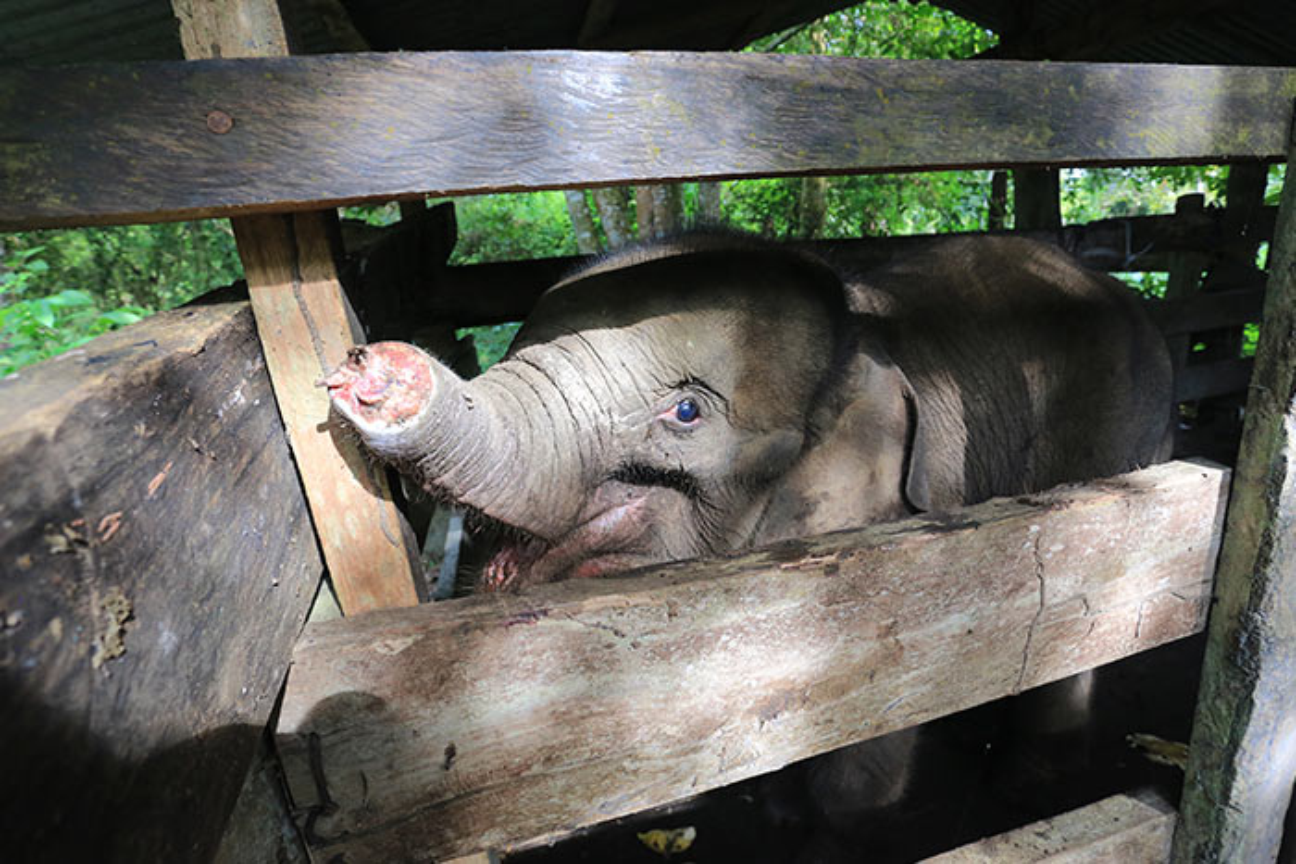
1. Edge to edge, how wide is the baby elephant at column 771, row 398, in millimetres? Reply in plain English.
The span of the baby elephant at column 771, row 398 from edge to edge is 392 millimetres.
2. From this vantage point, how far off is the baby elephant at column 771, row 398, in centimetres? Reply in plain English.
From the viewpoint of this photo, the baby elephant at column 771, row 398 is 112 centimetres away.
